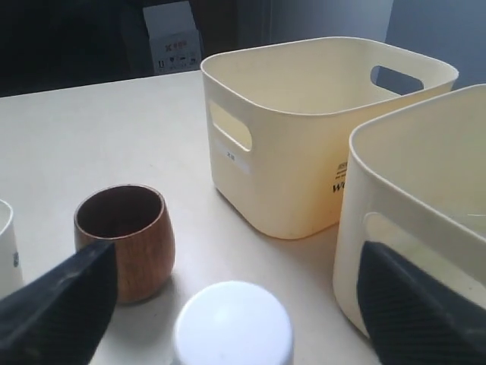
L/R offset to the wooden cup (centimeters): left by 9.7
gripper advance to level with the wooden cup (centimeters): 19.1
